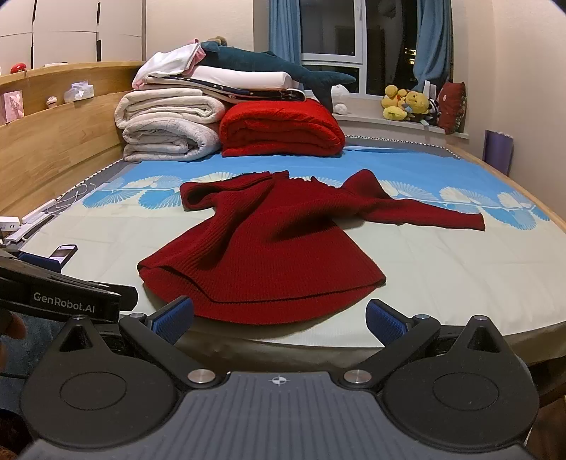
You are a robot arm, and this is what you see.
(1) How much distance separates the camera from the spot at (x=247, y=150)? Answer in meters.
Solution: 1.19 m
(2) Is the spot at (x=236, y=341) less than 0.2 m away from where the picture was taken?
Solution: nope
